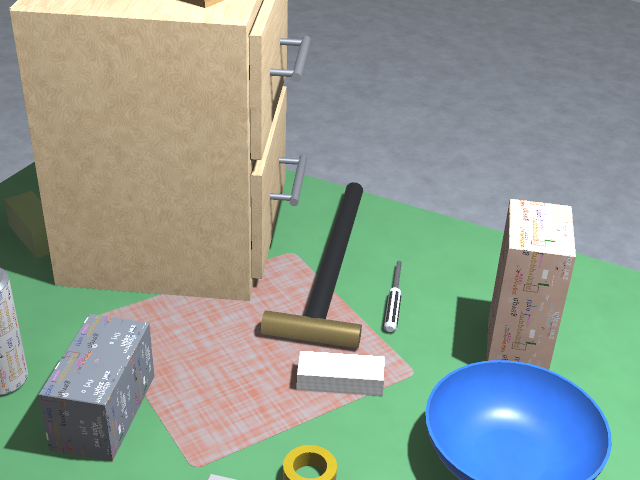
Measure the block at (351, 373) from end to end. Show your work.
Physical size ≈ 9.0 cm
Opposite edges: (297, 370), (383, 376)
Size in the image = √((383 − 297)² + (376 − 370)²) = 86 px
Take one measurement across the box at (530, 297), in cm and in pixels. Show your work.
Physical size ≈ 17.0 cm
Opposite edges: (519, 361), (547, 203)
Size in the image = √((547 − 519)² + (361 − 203)²) = 160 px
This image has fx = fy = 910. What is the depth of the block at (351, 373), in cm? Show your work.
Depth = focal length × physical size ÷ size in the image = 910 × 9.0 ÷ 86 = 95.2 cm
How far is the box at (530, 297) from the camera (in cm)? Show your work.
Depth = focal length × physical size ÷ size in the image = 910 × 17.0 ÷ 160 = 96.7 cm
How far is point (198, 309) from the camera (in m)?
1.06
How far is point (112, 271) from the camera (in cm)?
106.8
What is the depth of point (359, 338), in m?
1.01
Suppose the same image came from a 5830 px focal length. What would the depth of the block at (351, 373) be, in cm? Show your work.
Depth = focal length × physical size ÷ size in the image = 5830 × 9.0 ÷ 86 = 610.1 cm
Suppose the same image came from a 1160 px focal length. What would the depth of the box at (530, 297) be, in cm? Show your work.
Depth = focal length × physical size ÷ size in the image = 1160 × 17.0 ÷ 160 = 123.2 cm
